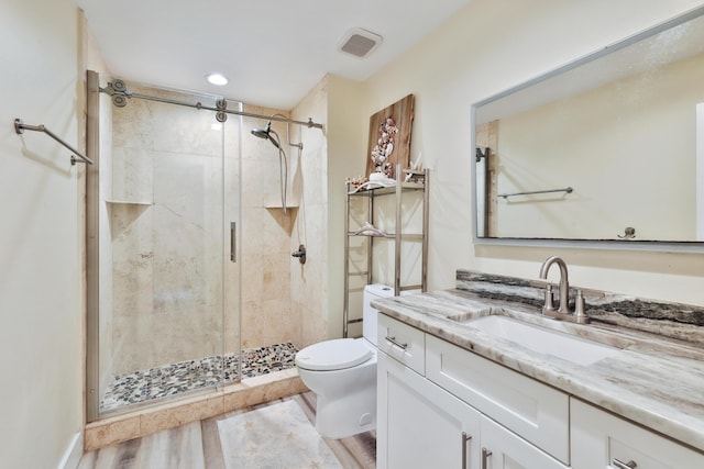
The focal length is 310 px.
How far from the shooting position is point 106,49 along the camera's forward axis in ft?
6.48

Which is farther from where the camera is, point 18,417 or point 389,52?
point 389,52

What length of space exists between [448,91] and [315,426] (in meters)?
2.08

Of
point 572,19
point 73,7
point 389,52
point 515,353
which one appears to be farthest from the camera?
point 389,52

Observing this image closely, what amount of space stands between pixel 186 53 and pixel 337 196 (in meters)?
1.34

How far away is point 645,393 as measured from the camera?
0.61 meters

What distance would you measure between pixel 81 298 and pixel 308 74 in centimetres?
201

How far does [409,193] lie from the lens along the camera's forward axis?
1991 millimetres

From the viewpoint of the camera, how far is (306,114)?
8.83 ft

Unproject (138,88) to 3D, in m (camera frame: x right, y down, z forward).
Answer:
(-1.49, -1.02, 2.18)

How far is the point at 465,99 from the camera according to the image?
160cm

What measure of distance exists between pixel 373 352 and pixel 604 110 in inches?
63.2

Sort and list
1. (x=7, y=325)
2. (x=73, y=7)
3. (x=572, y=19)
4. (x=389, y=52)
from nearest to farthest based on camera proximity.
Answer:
1. (x=7, y=325)
2. (x=572, y=19)
3. (x=73, y=7)
4. (x=389, y=52)

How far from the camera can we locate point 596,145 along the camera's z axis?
3.63 feet

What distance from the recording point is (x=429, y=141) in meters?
1.83

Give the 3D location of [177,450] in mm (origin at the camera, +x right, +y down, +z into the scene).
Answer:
(-939, 1167, 1679)

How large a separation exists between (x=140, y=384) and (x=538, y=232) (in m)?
2.58

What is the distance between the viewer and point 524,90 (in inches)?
52.9

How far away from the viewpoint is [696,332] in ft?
2.90

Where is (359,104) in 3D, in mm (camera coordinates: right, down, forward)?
(56, -1010, 2426)

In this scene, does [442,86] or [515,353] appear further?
[442,86]

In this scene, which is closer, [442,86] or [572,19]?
[572,19]

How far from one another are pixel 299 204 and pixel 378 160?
0.95 metres
